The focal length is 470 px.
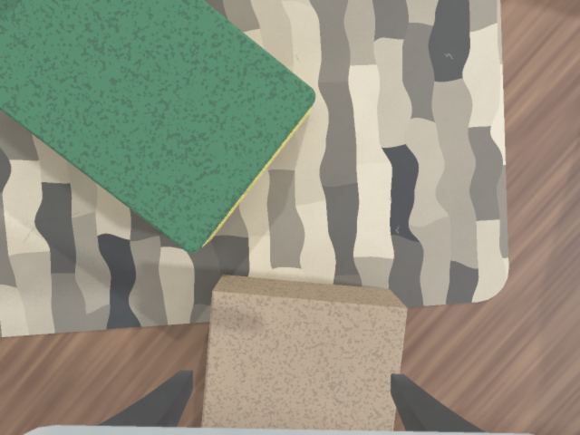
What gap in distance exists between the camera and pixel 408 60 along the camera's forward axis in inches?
7.55

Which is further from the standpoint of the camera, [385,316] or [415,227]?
[415,227]

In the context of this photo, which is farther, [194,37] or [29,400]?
[29,400]

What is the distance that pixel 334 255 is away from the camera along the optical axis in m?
0.20

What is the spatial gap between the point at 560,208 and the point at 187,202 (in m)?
0.15

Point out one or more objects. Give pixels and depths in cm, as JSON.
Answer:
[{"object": "sponge", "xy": [150, 102], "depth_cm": 16.2}, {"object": "box", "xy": [302, 355], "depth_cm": 17.1}]

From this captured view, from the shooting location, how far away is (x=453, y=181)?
0.20 meters

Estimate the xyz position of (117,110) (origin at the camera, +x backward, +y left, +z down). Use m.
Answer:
(-0.163, 0.060, -0.037)

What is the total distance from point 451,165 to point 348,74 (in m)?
0.06

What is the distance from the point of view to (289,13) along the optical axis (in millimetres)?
190

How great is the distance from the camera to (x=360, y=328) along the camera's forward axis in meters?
0.17

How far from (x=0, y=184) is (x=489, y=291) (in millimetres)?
212

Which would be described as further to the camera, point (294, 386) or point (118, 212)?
point (118, 212)

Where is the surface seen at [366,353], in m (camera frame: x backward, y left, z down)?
(-0.171, -0.028, 0.050)

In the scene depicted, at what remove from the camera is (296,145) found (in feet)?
0.64

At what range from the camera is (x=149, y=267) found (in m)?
0.20

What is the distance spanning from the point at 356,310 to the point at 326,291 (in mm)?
19

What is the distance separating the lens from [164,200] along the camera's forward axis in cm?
16.5
